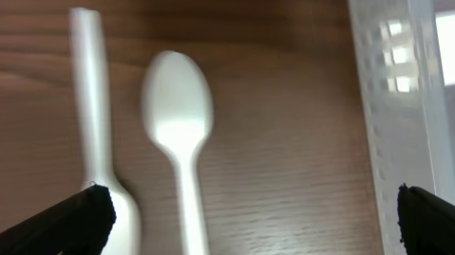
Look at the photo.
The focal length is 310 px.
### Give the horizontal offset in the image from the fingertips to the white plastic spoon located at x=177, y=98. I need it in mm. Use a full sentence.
I need to move sideways to line up with the white plastic spoon located at x=177, y=98, and the move is 45 mm to the left.

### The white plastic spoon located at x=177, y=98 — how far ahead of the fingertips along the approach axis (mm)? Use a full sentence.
To be level with the white plastic spoon located at x=177, y=98, the gripper must still advance 97 mm.

